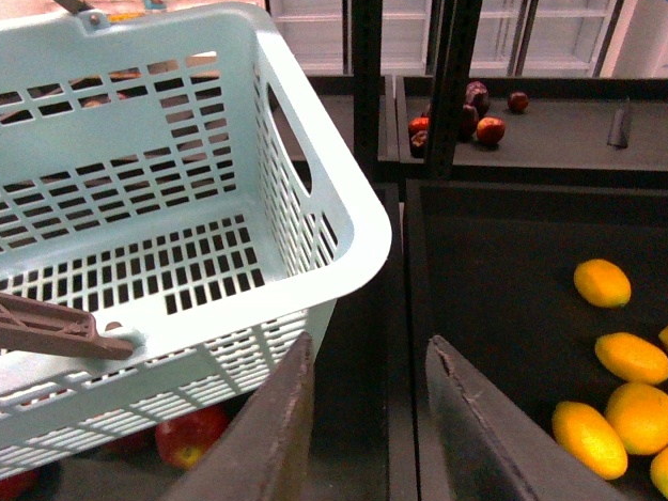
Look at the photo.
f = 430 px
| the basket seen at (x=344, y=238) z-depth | 22.0 centimeters |
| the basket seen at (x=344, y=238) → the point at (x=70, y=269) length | 33.6 centimeters |
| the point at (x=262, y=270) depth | 41.4 centimeters |
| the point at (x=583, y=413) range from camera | 47.7 centimeters |
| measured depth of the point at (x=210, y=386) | 27.5 centimeters |
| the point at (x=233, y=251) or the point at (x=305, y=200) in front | The point at (x=305, y=200) |
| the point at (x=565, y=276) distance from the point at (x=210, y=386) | 65.1 centimeters |
